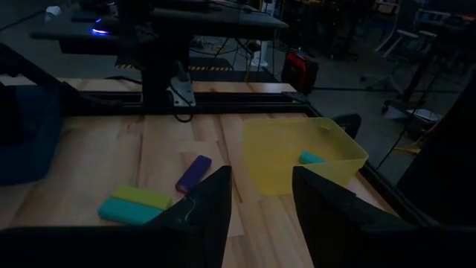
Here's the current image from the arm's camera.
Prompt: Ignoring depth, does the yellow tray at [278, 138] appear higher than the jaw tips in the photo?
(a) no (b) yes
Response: b

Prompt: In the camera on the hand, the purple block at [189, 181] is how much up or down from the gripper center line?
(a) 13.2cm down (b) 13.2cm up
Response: a

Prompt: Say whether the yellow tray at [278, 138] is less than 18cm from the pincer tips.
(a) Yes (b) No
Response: b

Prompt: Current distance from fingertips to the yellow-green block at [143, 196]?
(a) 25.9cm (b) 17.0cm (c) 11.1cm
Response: a

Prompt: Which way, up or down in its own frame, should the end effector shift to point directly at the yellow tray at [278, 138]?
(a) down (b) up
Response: a

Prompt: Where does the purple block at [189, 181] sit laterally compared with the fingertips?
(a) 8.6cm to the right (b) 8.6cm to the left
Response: b

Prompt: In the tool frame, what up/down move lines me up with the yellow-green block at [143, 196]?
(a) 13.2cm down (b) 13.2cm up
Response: a

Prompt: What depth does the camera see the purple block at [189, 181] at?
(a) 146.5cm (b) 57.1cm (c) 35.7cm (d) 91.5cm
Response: c

